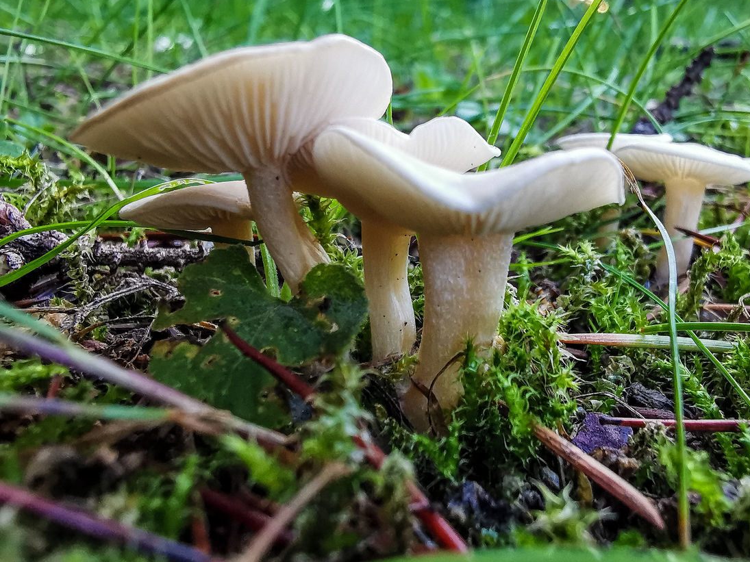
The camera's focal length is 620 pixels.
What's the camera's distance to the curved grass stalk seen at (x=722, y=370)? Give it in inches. About 3.9 in
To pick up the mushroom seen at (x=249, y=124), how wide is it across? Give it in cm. About 4.5 cm
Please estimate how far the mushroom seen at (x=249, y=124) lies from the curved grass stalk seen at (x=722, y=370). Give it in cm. About 8.2 cm
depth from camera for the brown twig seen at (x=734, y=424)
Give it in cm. About 9.8 cm
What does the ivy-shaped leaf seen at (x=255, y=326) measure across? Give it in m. About 0.027 m
